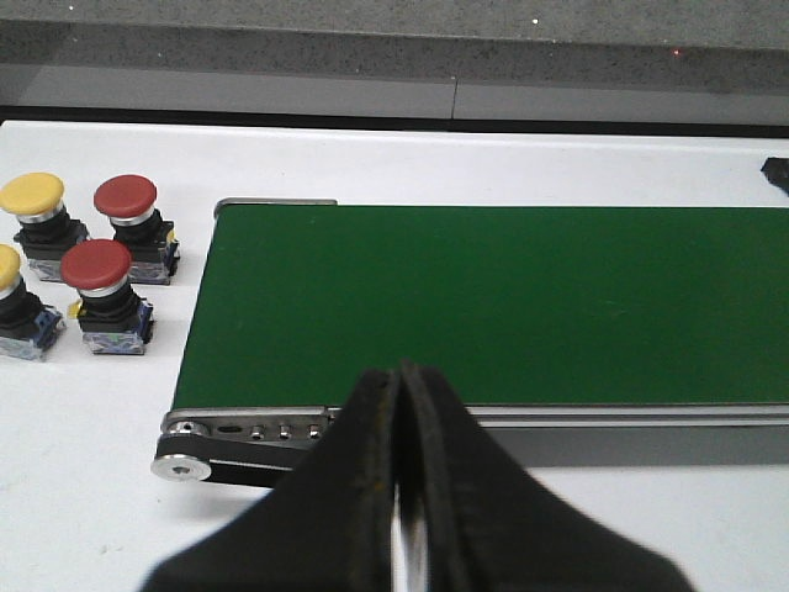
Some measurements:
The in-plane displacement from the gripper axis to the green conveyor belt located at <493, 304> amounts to 6.1 centimeters to the right and 7.1 centimeters down.
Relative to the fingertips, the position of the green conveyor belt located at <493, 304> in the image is higher.
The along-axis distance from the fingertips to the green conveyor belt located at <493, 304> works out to 22.8 centimeters.
